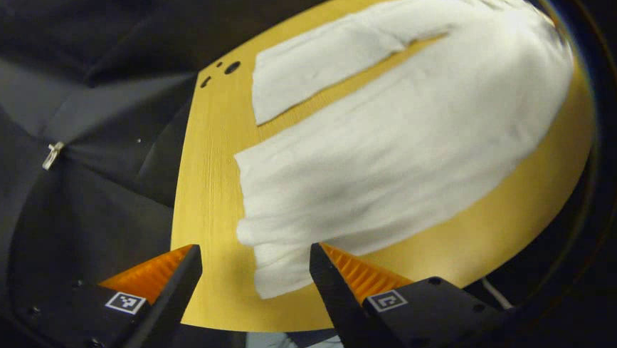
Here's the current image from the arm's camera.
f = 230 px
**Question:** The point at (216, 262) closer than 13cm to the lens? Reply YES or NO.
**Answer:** NO.

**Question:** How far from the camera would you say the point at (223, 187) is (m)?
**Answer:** I'd estimate 0.330m.

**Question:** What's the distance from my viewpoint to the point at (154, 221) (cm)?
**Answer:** 56.6cm from the camera.

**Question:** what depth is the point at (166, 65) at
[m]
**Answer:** Looks like 0.476m.

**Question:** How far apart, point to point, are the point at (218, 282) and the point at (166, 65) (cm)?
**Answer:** It comes to 62.1cm.

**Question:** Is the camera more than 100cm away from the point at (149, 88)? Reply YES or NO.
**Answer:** NO.

